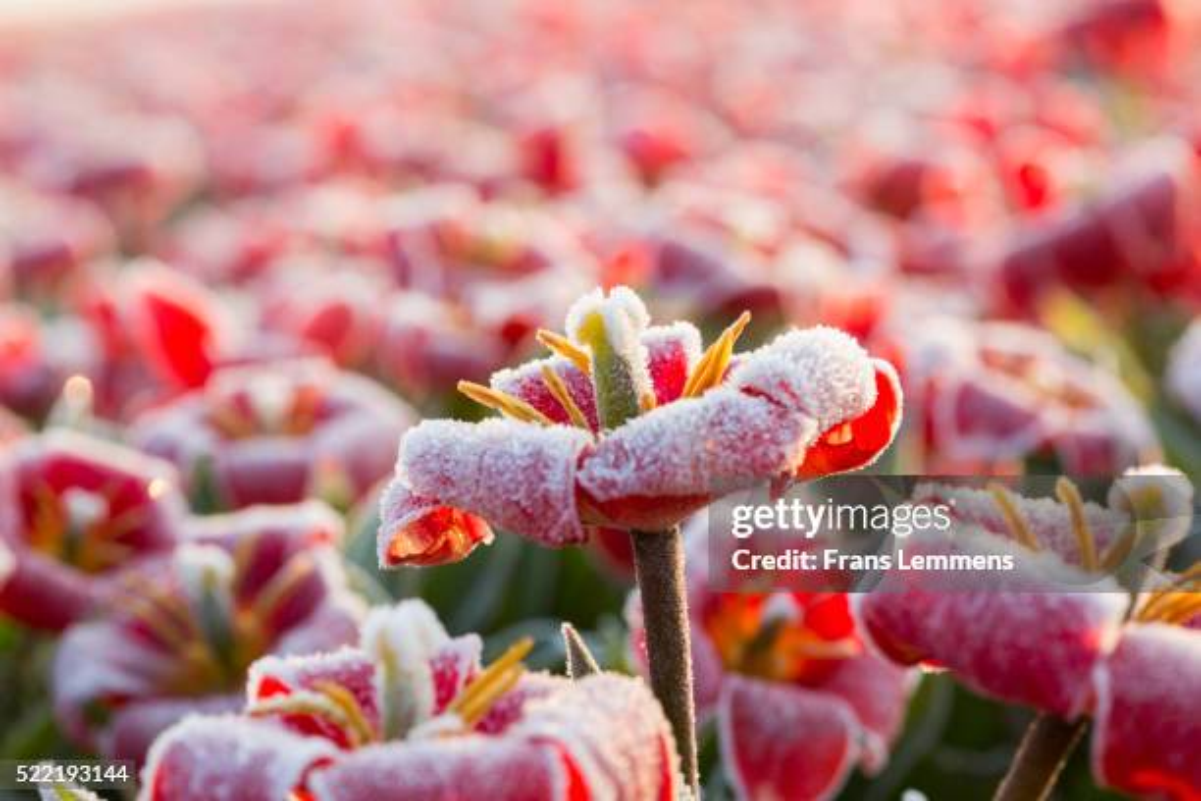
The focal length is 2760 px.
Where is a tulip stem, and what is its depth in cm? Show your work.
Position in the image: (668, 637)
Edges: (654, 533), (695, 796)
Span in pixels = √((695 - 654)² + (796 - 533)²) = 266 px
Real span ≈ 4.1 cm
Distance = focal length · real span / span in pixels = 2760 · 4.1 / 266 = 42.5 cm
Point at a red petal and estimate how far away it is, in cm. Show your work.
Position in the image: (995, 625)
Edges: (858, 595), (1107, 648)
Span in pixels = √((1107 - 858)² + (648 - 595)²) = 255 px
Real span ≈ 4.0 cm
Distance = focal length · real span / span in pixels = 2760 · 4.0 / 255 = 43.3 cm
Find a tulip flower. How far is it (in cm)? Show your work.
Position in the image: (634, 452)
Edges: (383, 515), (897, 385)
Span in pixels = √((897 - 383)² + (515 - 385)²) = 530 px
Real span ≈ 7.8 cm
Distance = focal length · real span / span in pixels = 2760 · 7.8 / 530 = 40.6 cm
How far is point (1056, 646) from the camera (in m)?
0.43
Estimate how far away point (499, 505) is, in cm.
40.0
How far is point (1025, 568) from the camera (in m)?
0.44
